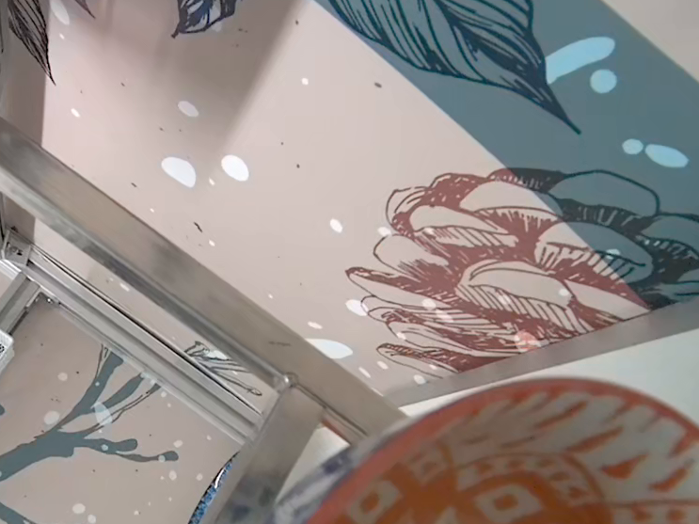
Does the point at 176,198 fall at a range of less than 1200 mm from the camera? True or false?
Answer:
True
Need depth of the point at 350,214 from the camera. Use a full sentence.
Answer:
The z-distance from the camera to the point at 350,214 is 445 mm.
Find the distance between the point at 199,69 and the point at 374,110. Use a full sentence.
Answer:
The point at 199,69 and the point at 374,110 sit about 118 mm from each other.
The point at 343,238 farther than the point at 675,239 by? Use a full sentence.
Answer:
In this image, the point at 343,238 is behind the point at 675,239 by roughly 124 mm.
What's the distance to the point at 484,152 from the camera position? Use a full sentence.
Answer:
The estimated depth of the point at 484,152 from the camera is 362 mm.
